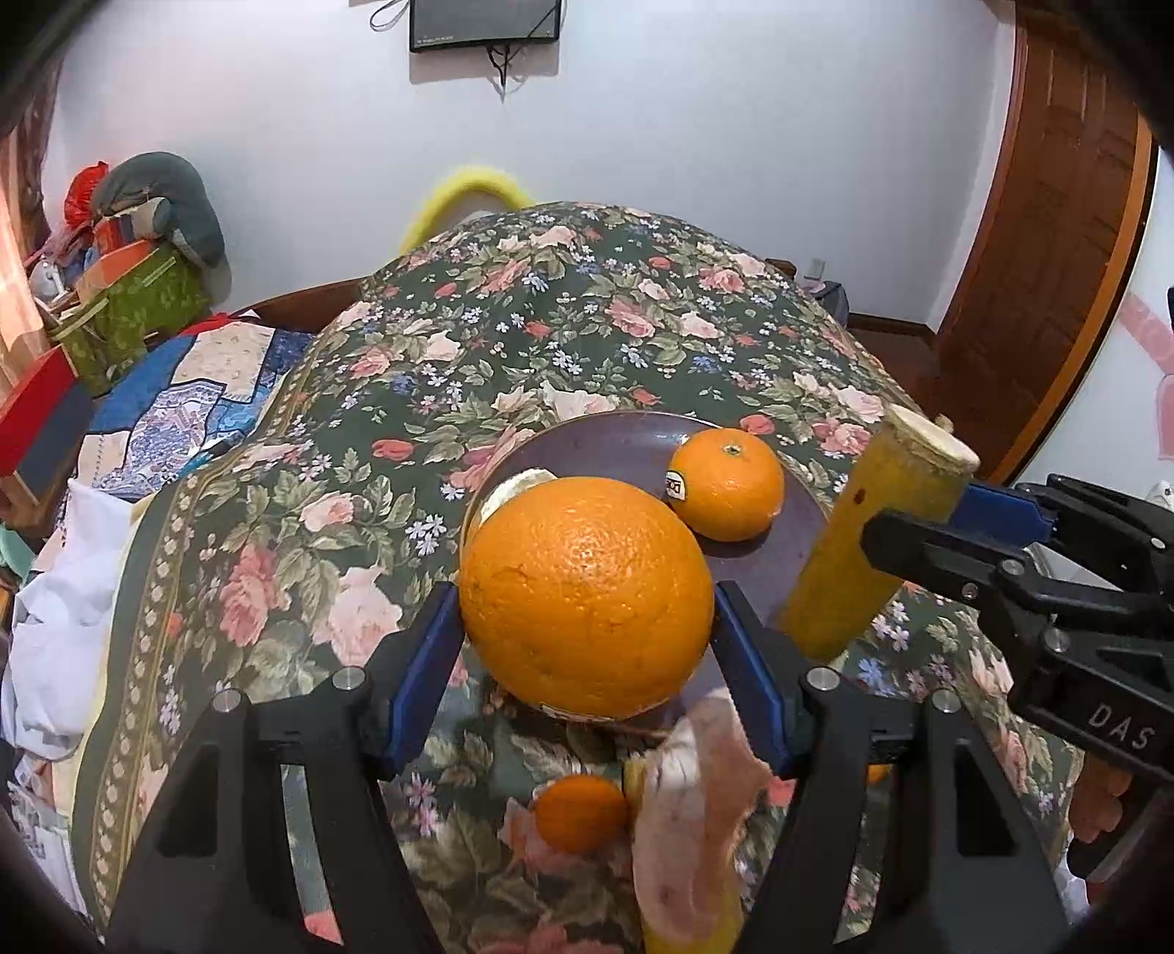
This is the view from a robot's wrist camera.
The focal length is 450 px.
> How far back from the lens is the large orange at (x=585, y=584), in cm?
Approx. 9.1 cm
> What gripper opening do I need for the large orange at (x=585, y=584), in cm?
Approx. 6.1 cm
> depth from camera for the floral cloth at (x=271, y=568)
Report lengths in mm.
Approx. 183 mm
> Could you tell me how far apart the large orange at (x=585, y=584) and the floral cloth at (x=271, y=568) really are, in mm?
Approx. 186 mm
